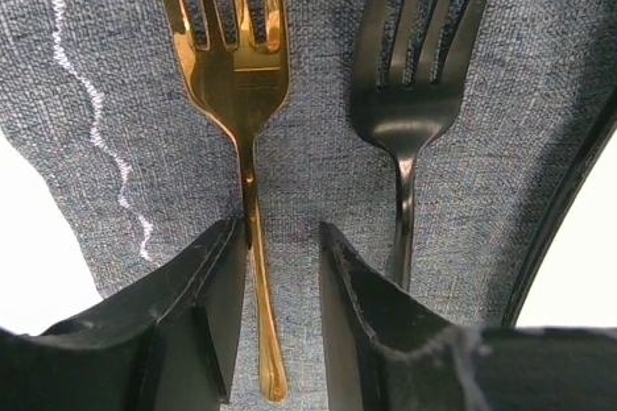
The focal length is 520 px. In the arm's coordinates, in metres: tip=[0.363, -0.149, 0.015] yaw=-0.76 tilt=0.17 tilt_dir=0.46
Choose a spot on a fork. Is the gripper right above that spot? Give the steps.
Fork: at (400, 115)
Spot straight below the gripper: (279, 225)
Error right in the picture ≈ 0.030 m
Error up in the picture ≈ 0.040 m
Picture right, in the arm's axes = (cos(yaw), sin(yaw)) = (cos(-0.76), sin(-0.76)) = (0.725, -0.689)
Picture up, in the arm's axes = (-sin(yaw), cos(yaw)) = (0.689, 0.725)
Move = error right × picture right + error up × picture up = 0.030 × (0.725, -0.689) + 0.040 × (0.689, 0.725) = (0.049, 0.008) m
Target = tip + move = (0.363, -0.149) + (0.049, 0.008) = (0.412, -0.141) m
Distance to move = √(0.049² + 0.008²) = 0.050 m
Lined up (within 0.02 m)? 0.050 ≥ 0.02, so no
